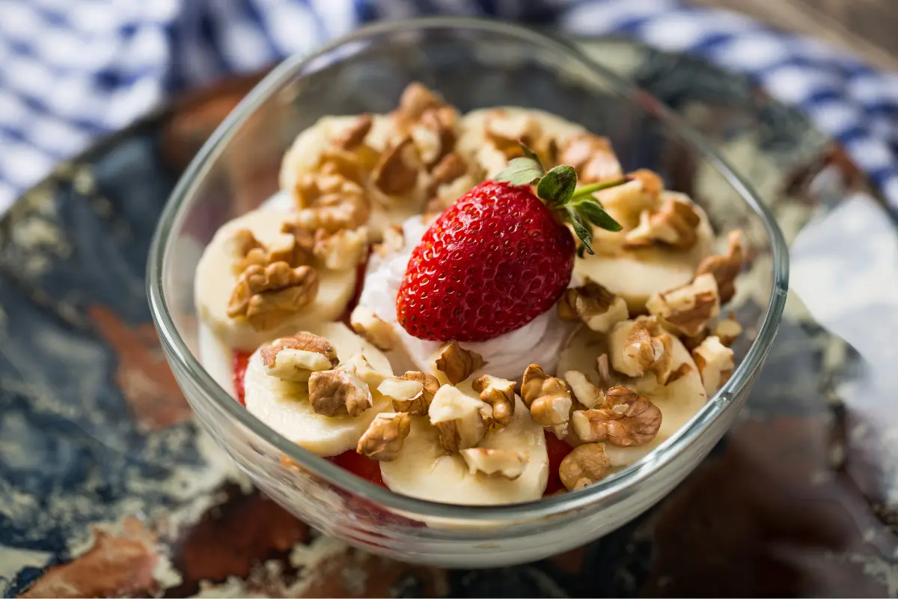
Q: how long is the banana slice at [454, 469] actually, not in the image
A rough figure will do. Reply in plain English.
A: That's around 3 centimeters.
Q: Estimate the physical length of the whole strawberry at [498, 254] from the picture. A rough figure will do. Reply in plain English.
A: It measures roughly 5 centimeters.
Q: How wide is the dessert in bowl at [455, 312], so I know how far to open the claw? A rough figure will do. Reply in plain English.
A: I'd put it at 11 centimeters.
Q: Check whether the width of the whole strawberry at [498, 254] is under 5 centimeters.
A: yes
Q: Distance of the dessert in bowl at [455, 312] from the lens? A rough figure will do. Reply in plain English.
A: I'd say 27 centimeters.
